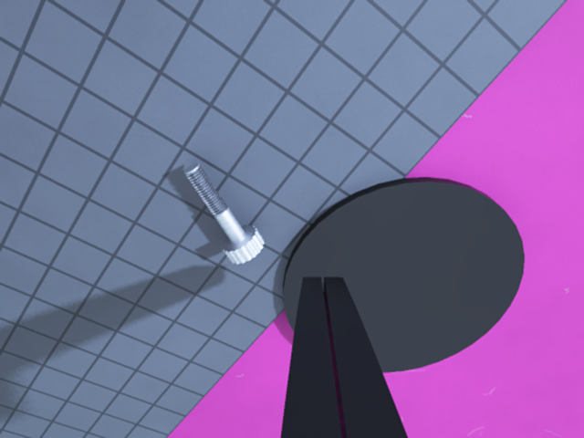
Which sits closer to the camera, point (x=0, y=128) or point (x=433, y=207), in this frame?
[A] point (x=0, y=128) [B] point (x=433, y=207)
A
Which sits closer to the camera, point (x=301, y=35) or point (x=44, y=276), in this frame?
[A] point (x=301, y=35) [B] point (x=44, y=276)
A
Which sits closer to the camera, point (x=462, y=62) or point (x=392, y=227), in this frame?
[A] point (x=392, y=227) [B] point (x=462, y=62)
B
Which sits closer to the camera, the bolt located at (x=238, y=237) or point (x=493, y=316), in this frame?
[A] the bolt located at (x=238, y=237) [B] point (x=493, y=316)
A
